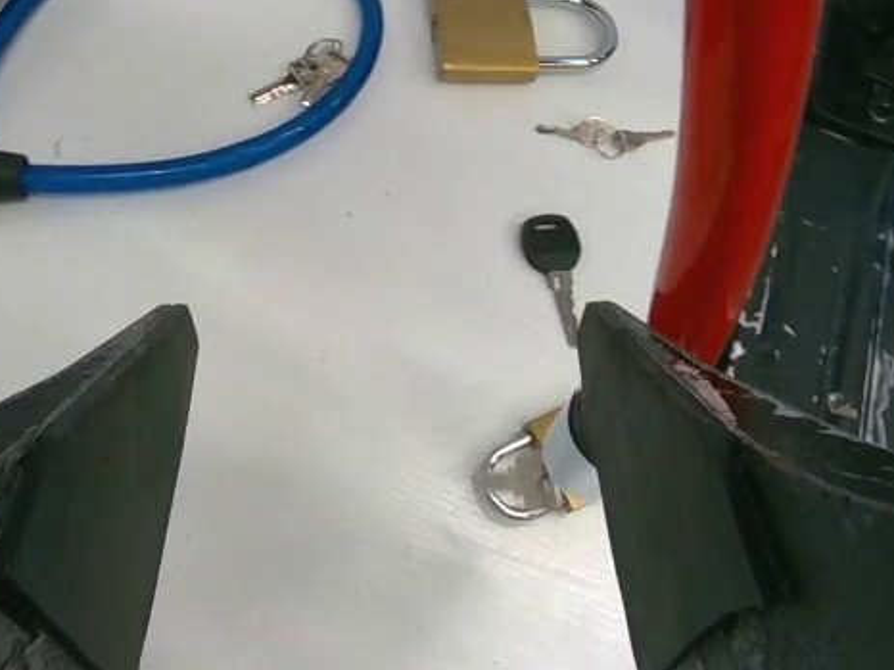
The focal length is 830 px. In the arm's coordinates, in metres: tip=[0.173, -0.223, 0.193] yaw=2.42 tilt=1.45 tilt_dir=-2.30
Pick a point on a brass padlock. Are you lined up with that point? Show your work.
Brass padlock: pixel (484, 39)
Going straight down, the gripper lands at: (352, 534)
Gap right in the image ≈ 0.061 m
Gap up in the image ≈ 0.236 m
Image right, in the arm's axes = (cos(yaw), sin(yaw)) = (cos(2.42), sin(2.42)) = (-0.751, 0.661)
Image up, in the arm's axes = (-sin(yaw), cos(yaw)) = (-0.661, -0.751)
Move = gap right × image right + gap up × image up = 0.061 × (-0.751, 0.661) + 0.236 × (-0.661, -0.751) = (-0.202, -0.137) m
New position = tip + move = (0.173, -0.223) + (-0.202, -0.137) = (-0.029, -0.360) m
Length of the move = √((-0.202)² + (-0.137)²) = 0.244 m
Lined up (within 0.02 m)? 0.244 ≥ 0.02, so no
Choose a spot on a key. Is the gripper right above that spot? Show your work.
Key: pixel (551, 250)
Going straight down, the gripper lands at: (352, 534)
Gap right in the image ≈ 0.086 m
Gap up in the image ≈ 0.121 m
Image right, in the arm's axes = (cos(yaw), sin(yaw)) = (cos(2.42), sin(2.42)) = (-0.751, 0.661)
Image up, in the arm's axes = (-sin(yaw), cos(yaw)) = (-0.661, -0.751)
Move = gap right × image right + gap up × image up = 0.086 × (-0.751, 0.661) + 0.121 × (-0.661, -0.751) = (-0.145, -0.034) m
New position = tip + move = (0.173, -0.223) + (-0.145, -0.034) = (0.028, -0.257) m
Length of the move = √((-0.145)² + (-0.034)²) = 0.149 m
Lined up (within 0.02 m)? 0.149 ≥ 0.02, so no
